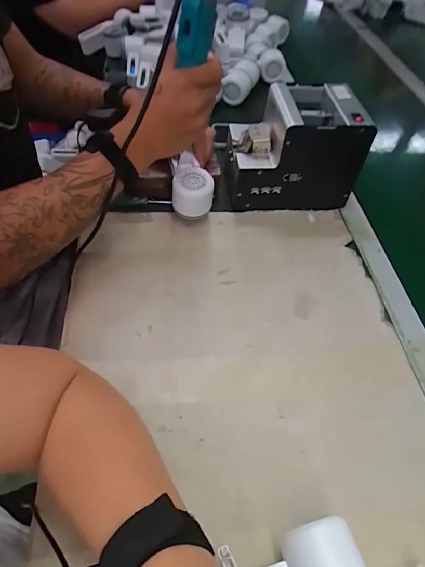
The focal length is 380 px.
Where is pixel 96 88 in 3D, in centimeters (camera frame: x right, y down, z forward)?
(-18.2, -30.6, 59.2)

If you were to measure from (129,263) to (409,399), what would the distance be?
0.373 m

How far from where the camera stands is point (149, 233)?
1.784 feet

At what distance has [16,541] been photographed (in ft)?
1.224

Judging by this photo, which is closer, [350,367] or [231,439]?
[231,439]

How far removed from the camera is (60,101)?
0.623 meters

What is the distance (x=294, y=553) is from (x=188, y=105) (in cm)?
45.2

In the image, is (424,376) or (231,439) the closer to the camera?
(231,439)

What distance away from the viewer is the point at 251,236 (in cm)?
56.3

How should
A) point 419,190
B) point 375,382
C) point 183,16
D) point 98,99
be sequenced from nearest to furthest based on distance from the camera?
point 183,16
point 375,382
point 98,99
point 419,190

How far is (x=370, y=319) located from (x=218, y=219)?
0.844 feet

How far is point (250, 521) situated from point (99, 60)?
890 mm

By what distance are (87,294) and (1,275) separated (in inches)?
4.18

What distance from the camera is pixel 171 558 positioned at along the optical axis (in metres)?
0.197

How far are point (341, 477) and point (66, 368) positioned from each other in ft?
0.922

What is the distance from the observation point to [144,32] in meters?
0.769

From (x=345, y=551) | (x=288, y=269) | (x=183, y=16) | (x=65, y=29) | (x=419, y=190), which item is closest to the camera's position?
(x=345, y=551)

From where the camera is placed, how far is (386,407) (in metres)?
0.413

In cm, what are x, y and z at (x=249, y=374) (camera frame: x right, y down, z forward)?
(4.2, 10.4, 43.1)

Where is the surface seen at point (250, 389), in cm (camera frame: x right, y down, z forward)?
(4.2, 11.8, 41.8)

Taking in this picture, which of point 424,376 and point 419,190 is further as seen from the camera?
point 419,190

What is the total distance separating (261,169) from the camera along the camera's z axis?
1.742 ft

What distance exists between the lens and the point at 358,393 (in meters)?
0.421
